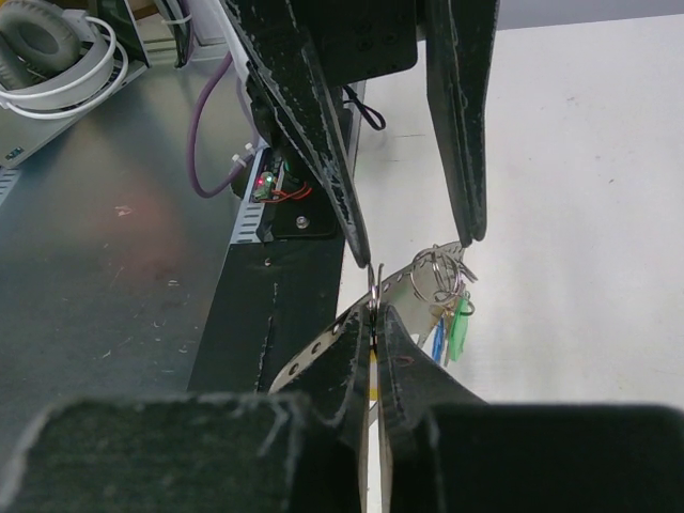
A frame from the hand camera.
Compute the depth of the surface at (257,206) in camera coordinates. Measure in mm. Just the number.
526
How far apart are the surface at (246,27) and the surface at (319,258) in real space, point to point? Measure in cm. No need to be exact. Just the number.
34
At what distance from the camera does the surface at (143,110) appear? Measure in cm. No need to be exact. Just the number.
68
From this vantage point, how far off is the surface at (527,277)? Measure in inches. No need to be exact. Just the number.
16
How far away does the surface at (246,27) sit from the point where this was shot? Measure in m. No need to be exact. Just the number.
0.13
